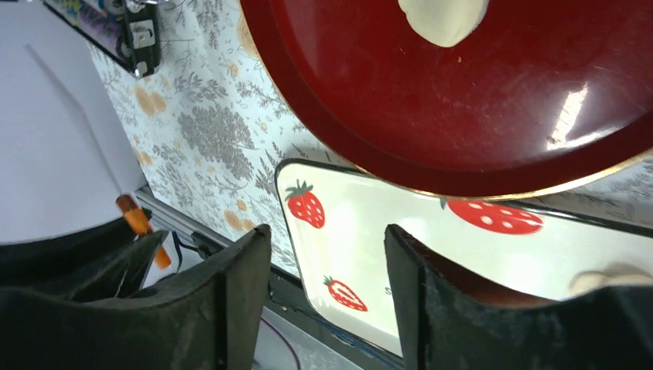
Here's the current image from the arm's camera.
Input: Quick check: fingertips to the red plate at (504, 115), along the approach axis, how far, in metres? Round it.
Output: I'd say 0.09m.
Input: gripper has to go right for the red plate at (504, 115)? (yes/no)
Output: Yes.
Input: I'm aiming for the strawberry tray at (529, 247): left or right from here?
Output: Right, judging by the image.
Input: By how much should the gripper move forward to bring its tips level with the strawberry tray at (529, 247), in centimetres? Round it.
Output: The strawberry tray at (529, 247): 4cm.
